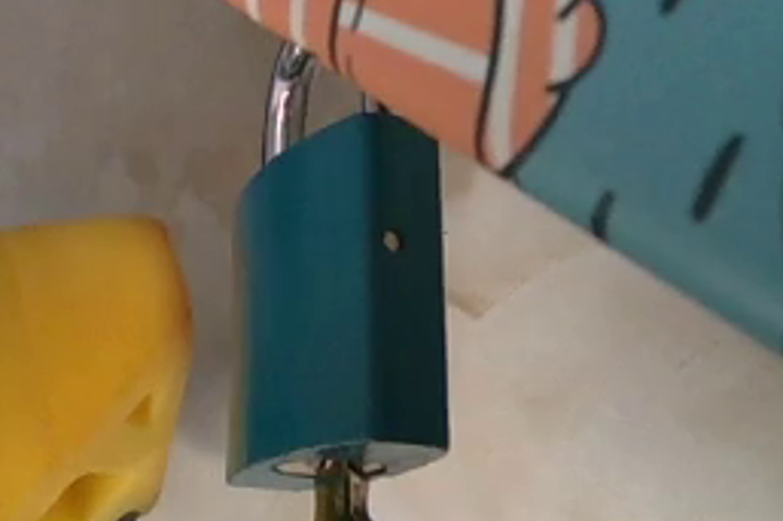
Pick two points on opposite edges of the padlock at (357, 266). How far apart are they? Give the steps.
Real span ≈ 1.5 cm
Edges: (239, 266), (443, 266)
Span in the image = 443 - 239 = 204 px
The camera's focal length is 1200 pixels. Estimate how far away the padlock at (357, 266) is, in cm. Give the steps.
Distance = focal length · real span / span in the image = 1200 · 1.5 / 204 = 8.8 cm
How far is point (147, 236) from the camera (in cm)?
13.3
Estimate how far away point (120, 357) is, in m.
0.13
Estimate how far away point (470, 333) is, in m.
0.15
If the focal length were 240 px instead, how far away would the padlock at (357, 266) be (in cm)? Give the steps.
Distance = focal length · real span / span in the image = 240 · 1.5 / 204 = 1.8 cm
